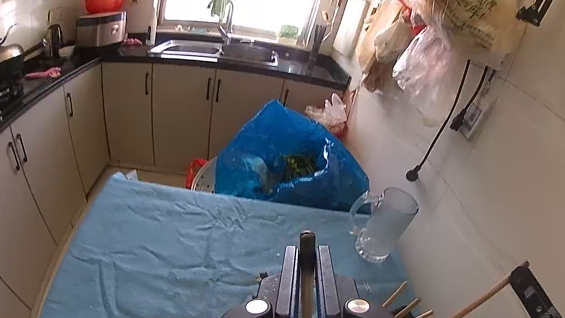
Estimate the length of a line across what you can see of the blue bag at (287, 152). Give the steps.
Actual size ≈ 40.1 cm
Opposite edges: (228, 144), (357, 162)
Apparent size = √((357 - 228)² + (162 - 144)²) = 130 px
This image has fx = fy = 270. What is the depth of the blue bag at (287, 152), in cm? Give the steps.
Distance = focal length · actual size / apparent size = 270 · 40.1 / 130 = 83.3 cm
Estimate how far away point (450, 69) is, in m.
0.553
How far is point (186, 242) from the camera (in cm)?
45.6
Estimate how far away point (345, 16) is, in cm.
139.8
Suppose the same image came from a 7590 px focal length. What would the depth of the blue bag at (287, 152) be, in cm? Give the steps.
Distance = focal length · actual size / apparent size = 7590 · 40.1 / 130 = 2341.2 cm
